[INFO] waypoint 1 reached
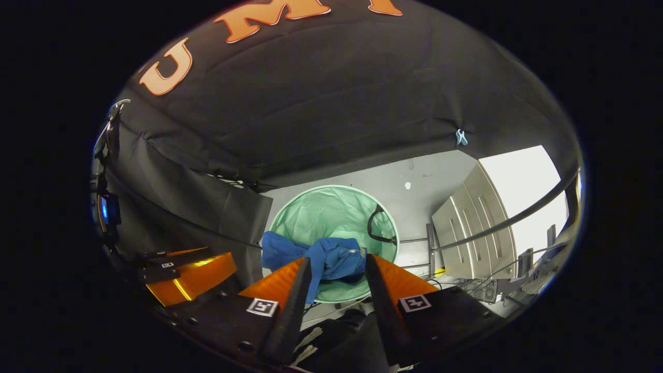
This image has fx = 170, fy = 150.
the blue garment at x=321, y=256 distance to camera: 545 mm.
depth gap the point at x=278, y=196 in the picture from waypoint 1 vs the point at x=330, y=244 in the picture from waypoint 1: 756 mm.
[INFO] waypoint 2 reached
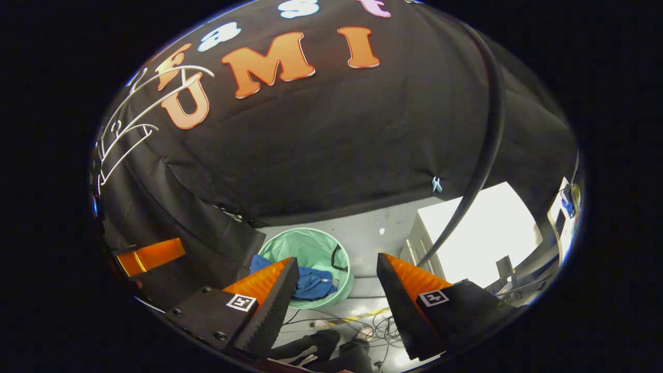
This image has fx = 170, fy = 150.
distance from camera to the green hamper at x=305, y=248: 903 mm.
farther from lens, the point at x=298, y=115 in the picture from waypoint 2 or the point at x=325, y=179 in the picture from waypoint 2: The point at x=325, y=179 in the picture from waypoint 2.
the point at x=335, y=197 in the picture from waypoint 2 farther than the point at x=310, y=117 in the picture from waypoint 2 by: 460 mm.
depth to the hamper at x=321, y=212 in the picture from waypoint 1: 755 mm.
